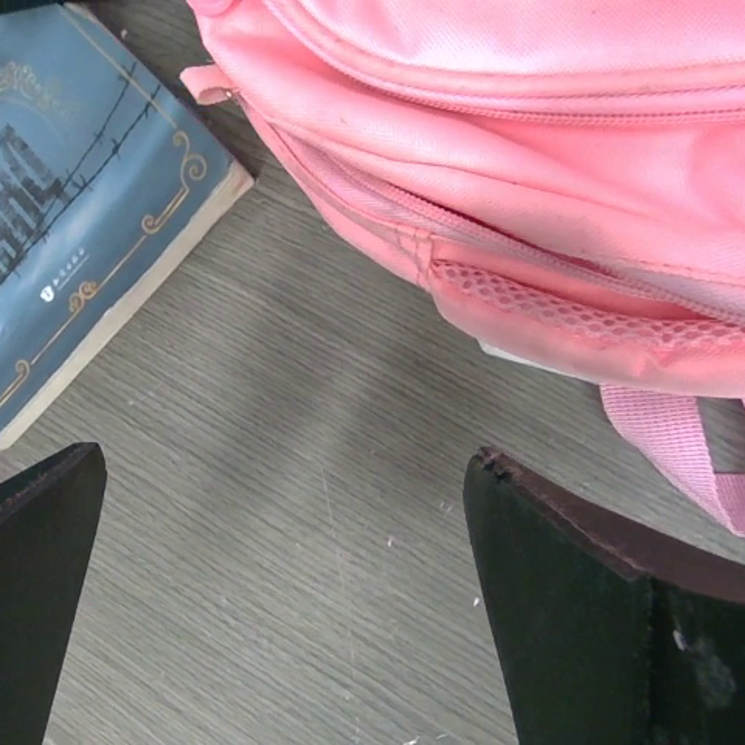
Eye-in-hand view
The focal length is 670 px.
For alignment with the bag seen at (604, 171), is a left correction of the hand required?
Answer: Nope
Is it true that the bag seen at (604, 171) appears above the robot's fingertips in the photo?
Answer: Yep
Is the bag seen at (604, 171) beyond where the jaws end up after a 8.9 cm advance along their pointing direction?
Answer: Nope
